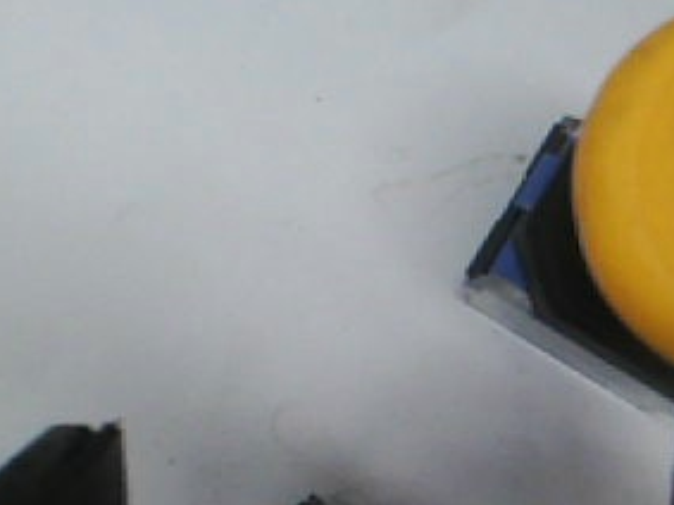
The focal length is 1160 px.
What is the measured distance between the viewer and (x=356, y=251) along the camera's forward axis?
0.182m

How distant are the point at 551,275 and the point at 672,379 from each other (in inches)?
0.80

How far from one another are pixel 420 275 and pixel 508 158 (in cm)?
2.4

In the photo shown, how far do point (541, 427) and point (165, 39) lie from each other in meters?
0.085

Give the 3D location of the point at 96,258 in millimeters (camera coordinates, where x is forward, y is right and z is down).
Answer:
(182, -37, 1)

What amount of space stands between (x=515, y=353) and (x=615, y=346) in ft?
0.117

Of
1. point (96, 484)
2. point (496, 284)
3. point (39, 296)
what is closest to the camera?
point (96, 484)

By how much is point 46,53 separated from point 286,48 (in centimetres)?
3.8

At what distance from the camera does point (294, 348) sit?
0.590 ft

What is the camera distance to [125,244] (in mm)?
182

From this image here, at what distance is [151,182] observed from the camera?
184 millimetres

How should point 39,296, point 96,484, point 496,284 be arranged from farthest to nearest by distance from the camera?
point 39,296, point 496,284, point 96,484

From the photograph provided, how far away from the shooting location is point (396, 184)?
18.4 cm

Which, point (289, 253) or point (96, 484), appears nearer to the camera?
point (96, 484)

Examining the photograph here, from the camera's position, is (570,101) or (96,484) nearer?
(96,484)

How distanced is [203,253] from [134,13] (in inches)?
1.59

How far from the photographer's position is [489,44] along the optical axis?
7.37 inches

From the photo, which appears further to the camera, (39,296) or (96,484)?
(39,296)

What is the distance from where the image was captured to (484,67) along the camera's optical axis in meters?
0.187

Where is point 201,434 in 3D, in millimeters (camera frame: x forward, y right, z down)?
(178, -20, 27)

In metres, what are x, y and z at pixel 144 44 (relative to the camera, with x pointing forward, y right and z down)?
(0.187, -0.031, -0.033)

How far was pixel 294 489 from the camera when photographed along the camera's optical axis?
0.580ft

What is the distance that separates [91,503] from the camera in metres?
0.109
